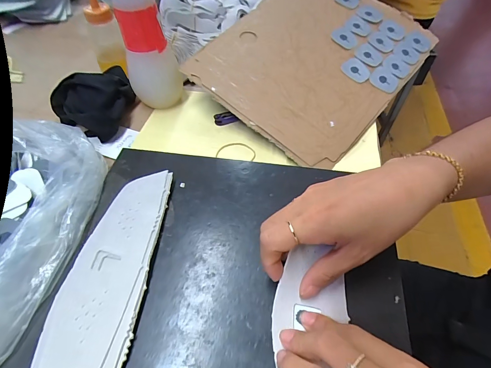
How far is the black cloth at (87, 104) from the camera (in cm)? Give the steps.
Opposite edges: (49, 99), (135, 99)
True size ≈ 11.7 cm
Size in the image = 135 - 49 = 86 px
Focal length ≈ 290 px
Depth = focal length × true size / size in the image = 290 × 11.7 / 86 = 39.5 cm
